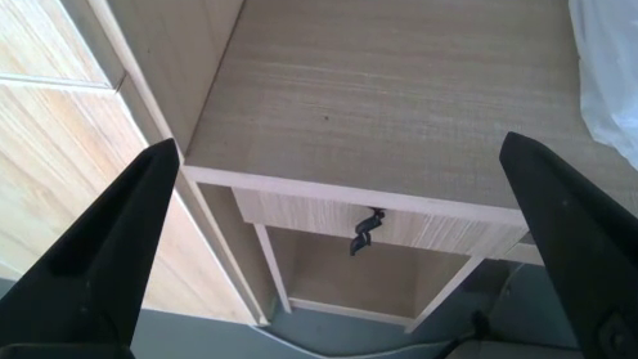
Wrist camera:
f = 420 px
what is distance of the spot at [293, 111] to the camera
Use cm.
39.4 centimetres.
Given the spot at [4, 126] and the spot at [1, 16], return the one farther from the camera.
The spot at [4, 126].
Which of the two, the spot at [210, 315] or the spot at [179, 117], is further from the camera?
The spot at [210, 315].
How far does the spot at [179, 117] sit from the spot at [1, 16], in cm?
14.4 centimetres.
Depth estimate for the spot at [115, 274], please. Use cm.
8.7 centimetres.
